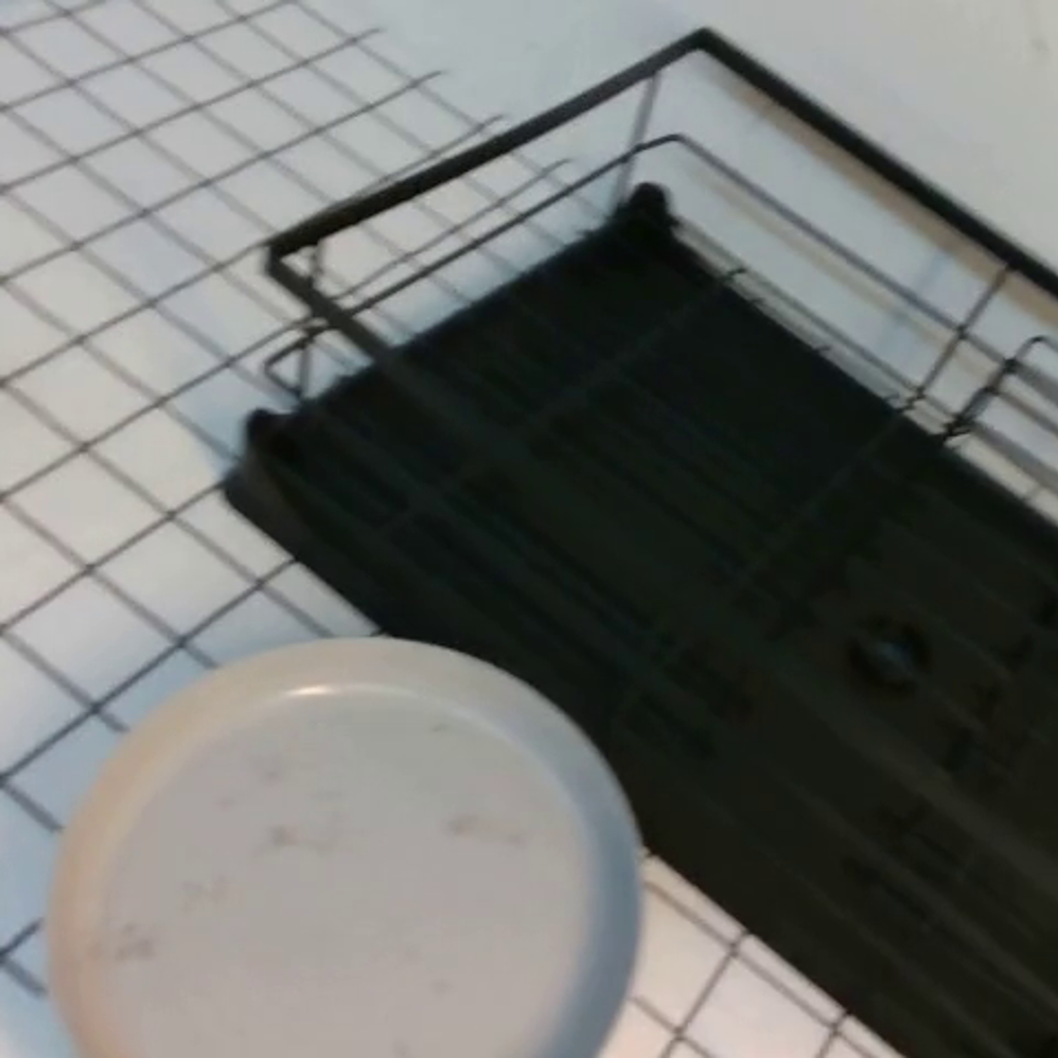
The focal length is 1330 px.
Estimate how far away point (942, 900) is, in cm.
55.1
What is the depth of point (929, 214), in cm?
70.7
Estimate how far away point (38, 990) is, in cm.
41.8
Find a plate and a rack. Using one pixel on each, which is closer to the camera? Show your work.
Plate: pixel (333, 849), depth ≈ 46.8 cm
Rack: pixel (774, 552), depth ≈ 64.2 cm
Compare the depths: 46.8 < 64.2
Answer: plate
